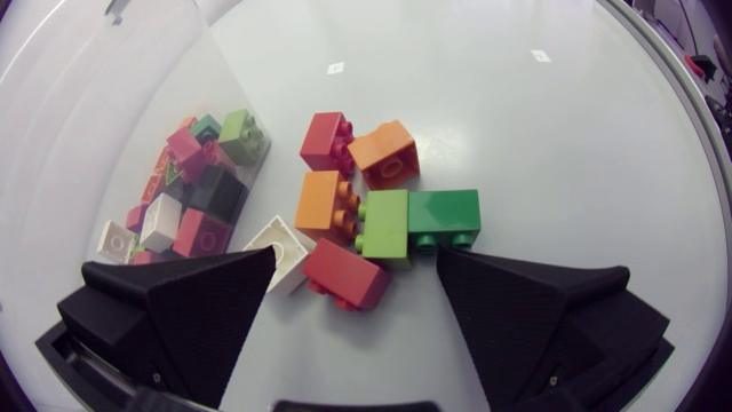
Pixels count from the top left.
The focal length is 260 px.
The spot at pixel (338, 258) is 0.03 m above the table.
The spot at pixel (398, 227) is 0.03 m above the table.
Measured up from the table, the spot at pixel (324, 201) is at 0.03 m.
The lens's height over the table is 0.14 m.
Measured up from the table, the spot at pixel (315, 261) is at 0.03 m.
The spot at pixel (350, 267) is 0.03 m above the table.
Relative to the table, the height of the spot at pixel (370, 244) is 0.03 m.
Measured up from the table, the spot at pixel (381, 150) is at 0.03 m.
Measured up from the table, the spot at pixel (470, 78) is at 0.00 m.
